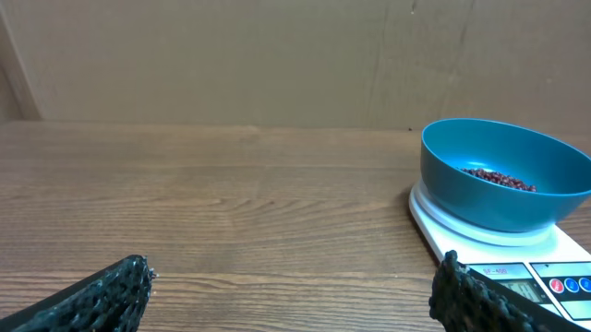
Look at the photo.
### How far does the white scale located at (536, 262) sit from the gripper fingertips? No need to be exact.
316 mm

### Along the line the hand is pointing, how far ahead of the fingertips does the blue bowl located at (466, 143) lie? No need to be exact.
304 mm

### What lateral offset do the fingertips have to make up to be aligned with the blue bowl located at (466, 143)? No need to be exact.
right: 229 mm

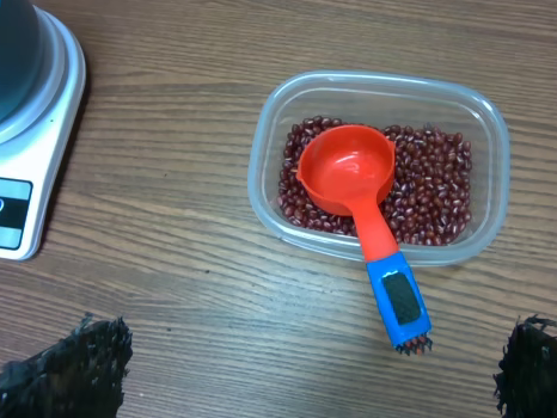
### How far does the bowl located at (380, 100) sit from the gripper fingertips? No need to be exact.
206 mm

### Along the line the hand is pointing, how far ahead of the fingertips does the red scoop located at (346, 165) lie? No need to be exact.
195 mm

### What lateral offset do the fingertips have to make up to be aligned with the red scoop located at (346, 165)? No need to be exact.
right: 17 mm

